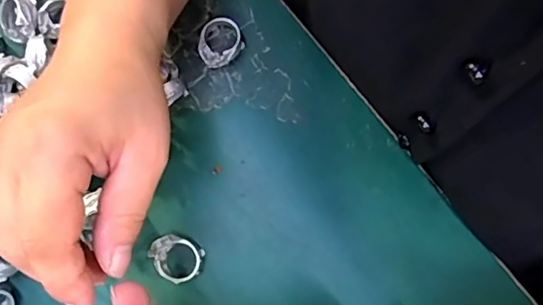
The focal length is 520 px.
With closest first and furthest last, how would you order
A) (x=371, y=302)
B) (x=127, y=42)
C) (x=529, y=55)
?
(x=529, y=55), (x=127, y=42), (x=371, y=302)

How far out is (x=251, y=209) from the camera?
309 mm

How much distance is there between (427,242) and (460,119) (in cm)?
10.8

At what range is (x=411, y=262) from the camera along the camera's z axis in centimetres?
30.0

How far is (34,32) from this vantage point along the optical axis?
316 millimetres

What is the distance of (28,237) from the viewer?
197 mm

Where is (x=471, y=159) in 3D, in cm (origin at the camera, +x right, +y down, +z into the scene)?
(8.9, 0.3, 23.0)

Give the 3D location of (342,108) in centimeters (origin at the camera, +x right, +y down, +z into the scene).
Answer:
(4.3, -2.7, 31.5)

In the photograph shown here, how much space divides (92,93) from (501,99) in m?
0.16

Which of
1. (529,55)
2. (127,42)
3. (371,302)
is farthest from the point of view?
(371,302)

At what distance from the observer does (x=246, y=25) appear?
0.32m

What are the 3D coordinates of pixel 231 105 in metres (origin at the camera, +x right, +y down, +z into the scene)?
(-0.024, -0.029, 0.318)

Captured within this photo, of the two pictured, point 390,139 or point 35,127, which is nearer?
point 35,127

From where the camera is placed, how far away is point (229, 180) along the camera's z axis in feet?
1.02

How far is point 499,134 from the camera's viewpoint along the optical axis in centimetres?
21.0

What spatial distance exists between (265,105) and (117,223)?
0.13 m

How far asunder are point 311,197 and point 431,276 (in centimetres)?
8.2

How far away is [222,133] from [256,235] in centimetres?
6.5

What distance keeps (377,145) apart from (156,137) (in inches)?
5.60

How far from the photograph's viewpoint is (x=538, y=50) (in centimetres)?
18.4

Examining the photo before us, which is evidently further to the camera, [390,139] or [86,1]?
[390,139]

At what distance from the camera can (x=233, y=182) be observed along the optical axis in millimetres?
311
